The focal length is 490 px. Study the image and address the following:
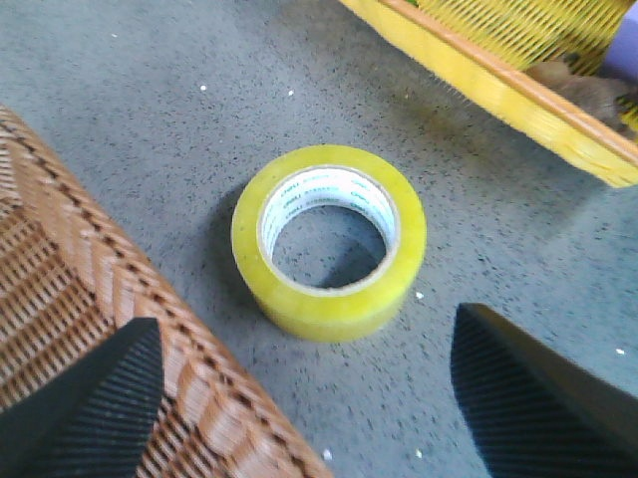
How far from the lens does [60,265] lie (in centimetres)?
31.4

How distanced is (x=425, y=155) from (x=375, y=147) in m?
0.04

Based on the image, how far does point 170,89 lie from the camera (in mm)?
393

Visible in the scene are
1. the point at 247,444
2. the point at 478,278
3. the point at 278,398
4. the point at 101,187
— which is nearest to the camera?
the point at 247,444

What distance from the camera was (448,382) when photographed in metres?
0.28

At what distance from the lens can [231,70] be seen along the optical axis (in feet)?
1.31

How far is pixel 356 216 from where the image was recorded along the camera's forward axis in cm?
33.6

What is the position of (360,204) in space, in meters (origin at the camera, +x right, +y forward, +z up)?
(0.027, 0.324, 0.008)

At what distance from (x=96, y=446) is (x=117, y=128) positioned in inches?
13.31

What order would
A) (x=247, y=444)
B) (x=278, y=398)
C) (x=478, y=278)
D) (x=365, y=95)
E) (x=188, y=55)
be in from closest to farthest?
(x=247, y=444) < (x=278, y=398) < (x=478, y=278) < (x=365, y=95) < (x=188, y=55)

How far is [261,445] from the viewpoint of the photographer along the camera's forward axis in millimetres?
217

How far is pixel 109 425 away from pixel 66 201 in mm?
220

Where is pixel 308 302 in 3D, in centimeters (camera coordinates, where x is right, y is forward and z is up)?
(-0.6, 26.1, -4.6)

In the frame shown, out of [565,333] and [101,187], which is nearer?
[565,333]

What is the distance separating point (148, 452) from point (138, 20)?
347mm

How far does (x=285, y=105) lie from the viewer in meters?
0.38

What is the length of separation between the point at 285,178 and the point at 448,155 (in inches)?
5.04

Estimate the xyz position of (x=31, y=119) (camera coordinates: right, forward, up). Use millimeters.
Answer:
(-226, 386, 77)

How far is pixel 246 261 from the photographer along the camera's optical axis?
273 mm

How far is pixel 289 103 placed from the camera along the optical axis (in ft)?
1.25

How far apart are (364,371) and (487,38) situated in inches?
10.59

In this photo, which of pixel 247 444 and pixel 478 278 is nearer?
pixel 247 444

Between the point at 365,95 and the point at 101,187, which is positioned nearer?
the point at 101,187
